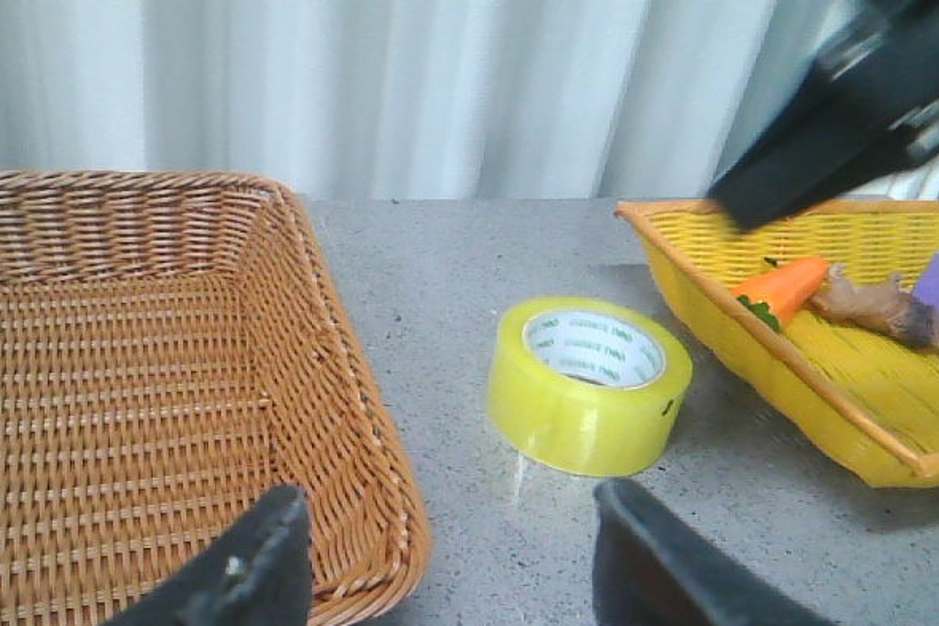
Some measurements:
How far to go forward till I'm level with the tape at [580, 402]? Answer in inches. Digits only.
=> 10.5
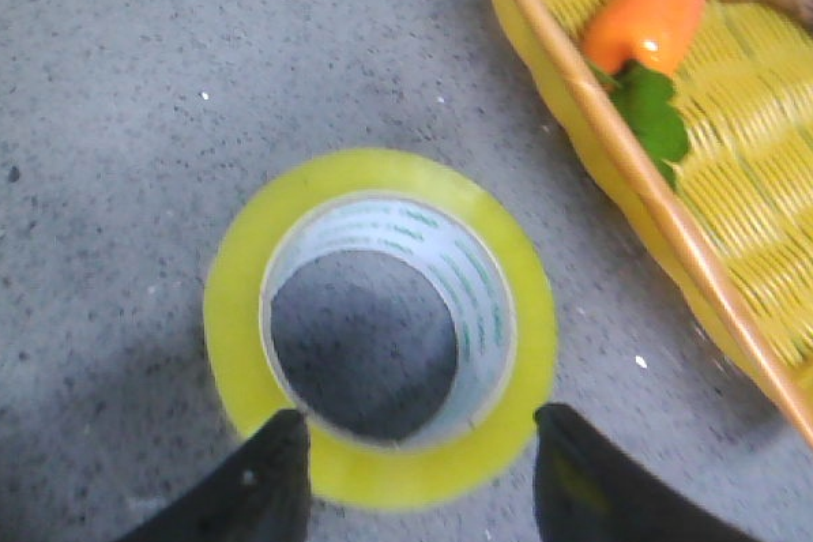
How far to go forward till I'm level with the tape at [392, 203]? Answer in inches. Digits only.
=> 4.6
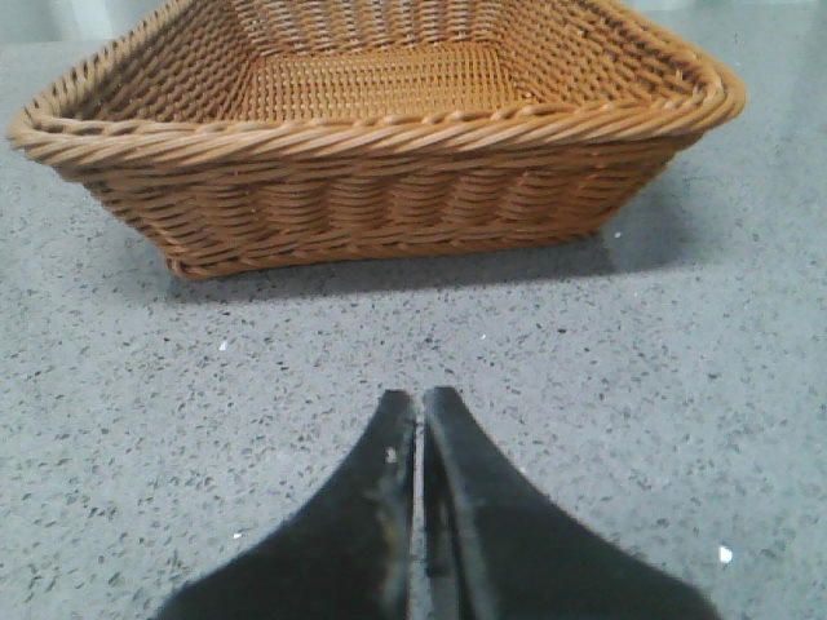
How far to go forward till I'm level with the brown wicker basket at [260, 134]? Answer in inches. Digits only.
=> 3.6
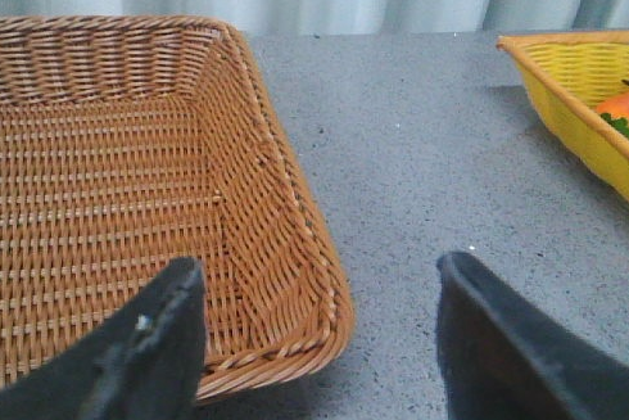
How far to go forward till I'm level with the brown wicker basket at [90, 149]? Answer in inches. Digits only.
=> 12.2
